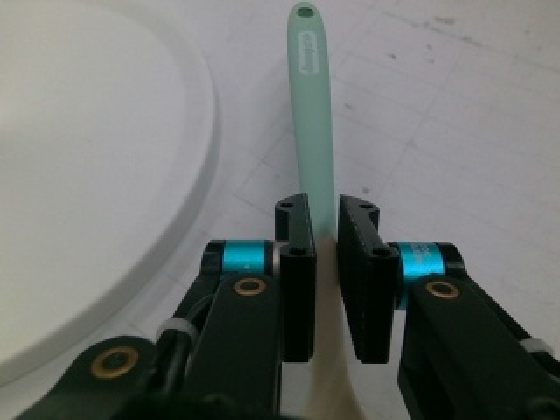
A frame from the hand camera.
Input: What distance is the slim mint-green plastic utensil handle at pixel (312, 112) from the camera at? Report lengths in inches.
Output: 4.7
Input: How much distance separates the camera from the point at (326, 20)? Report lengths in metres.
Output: 0.207
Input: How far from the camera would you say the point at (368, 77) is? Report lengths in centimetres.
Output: 18.3
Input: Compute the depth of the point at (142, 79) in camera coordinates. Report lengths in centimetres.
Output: 17.1
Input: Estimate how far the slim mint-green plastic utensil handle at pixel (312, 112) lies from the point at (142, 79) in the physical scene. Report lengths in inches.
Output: 3.6
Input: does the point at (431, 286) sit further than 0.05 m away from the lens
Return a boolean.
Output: true
